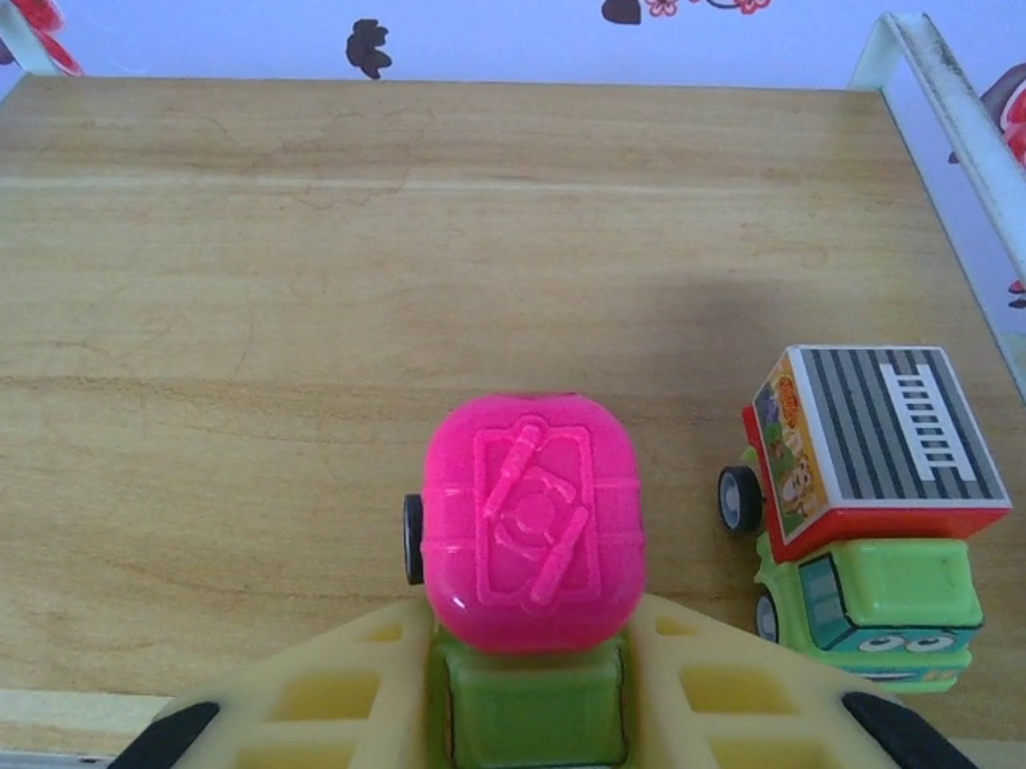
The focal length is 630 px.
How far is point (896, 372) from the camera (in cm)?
9.9
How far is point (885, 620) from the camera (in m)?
0.086
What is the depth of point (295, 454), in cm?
13.3
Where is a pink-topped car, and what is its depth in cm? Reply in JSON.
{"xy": [525, 535], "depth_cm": 6.4}
